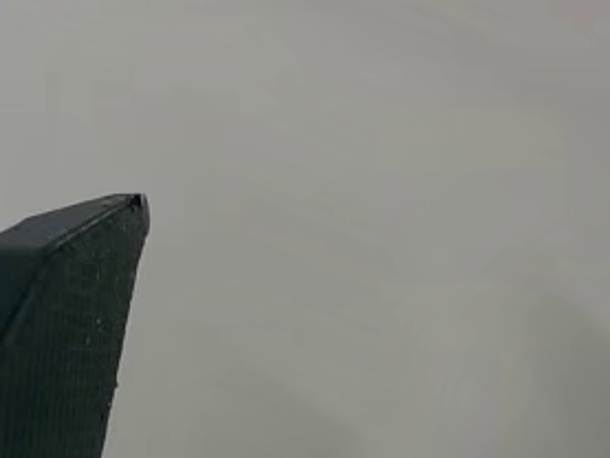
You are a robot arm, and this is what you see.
Which is nearer to us in this shot, the surface at x=25, y=342 or the surface at x=597, y=373? Answer in a sentence.
Answer:
That would be the surface at x=25, y=342.
In terms of distance from the camera, by what margin does the surface at x=106, y=404 exceed the surface at x=27, y=289? Tell me briefly.
Answer:
0.8 inches.
what's the real distance the surface at x=111, y=388 to the surface at x=597, y=373
Tell me briefly.
Answer:
3.8 inches or so.
how far apart the surface at x=106, y=404 and the surface at x=86, y=362
Answer in a sentence.
Answer:
My estimate is 0.4 inches.
how far is the surface at x=25, y=342 from the surface at x=25, y=236 in real life
Tell me briefly.
Answer:
Estimated: 0.6 inches.
What's the depth to the surface at x=25, y=236? Answer in a sentence.
Answer:
It's roughly 3.2 inches from the lens.
